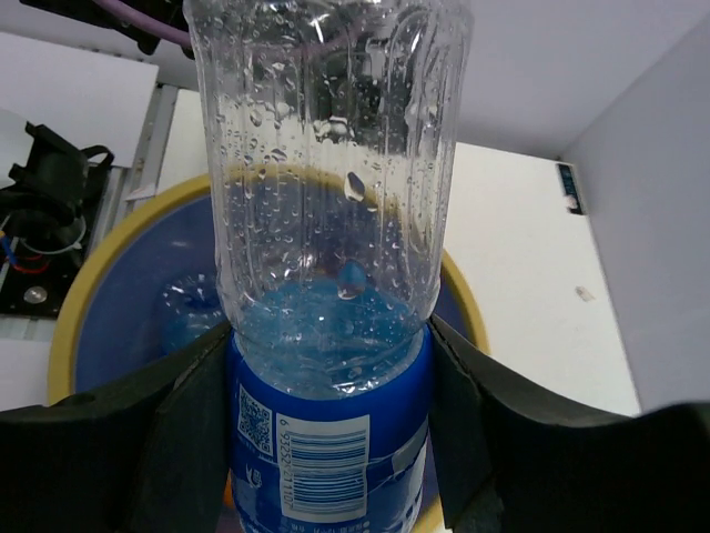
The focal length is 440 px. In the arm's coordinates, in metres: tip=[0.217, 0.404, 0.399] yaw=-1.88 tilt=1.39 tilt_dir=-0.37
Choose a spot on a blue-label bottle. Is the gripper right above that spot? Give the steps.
Blue-label bottle: at (327, 444)
Going straight down, the gripper lands at: (336, 321)
Gap right in the picture ≈ -0.009 m
Gap up in the picture ≈ -0.044 m
Picture right, in the arm's axes = (cos(yaw), sin(yaw)) = (cos(-1.88), sin(-1.88)) = (-0.304, -0.953)
Picture up, in the arm's axes = (-sin(yaw), cos(yaw)) = (0.953, -0.304)
Move = gap right * picture right + gap up * picture up = -0.009 * (-0.304, -0.953) + (-0.044) * (0.953, -0.304) = (-0.039, 0.022) m
New position = tip + move = (0.217, 0.404) + (-0.039, 0.022) = (0.178, 0.426) m
Distance to move = sqrt((-0.039)^2 + 0.022^2) = 0.045 m
Lined up (within 0.02 m)? 0.045 >= 0.02, so no
